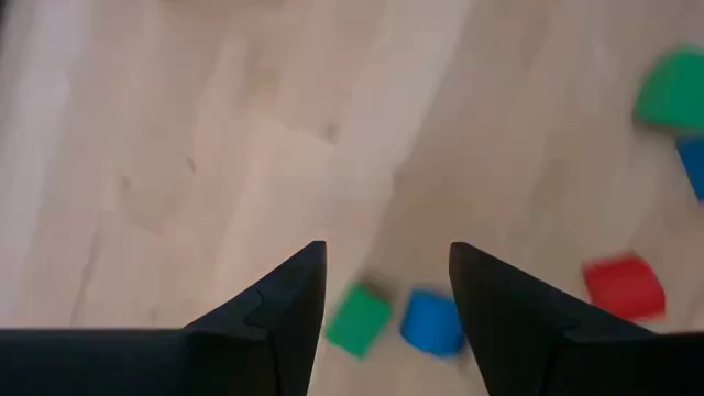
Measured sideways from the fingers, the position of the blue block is 3.5 centimeters right.
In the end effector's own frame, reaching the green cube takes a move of 0.9 centimeters left, 8.2 centimeters down and 7.8 centimeters forward.
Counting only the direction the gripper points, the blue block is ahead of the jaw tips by 7.4 centimeters.
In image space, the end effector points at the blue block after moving down.
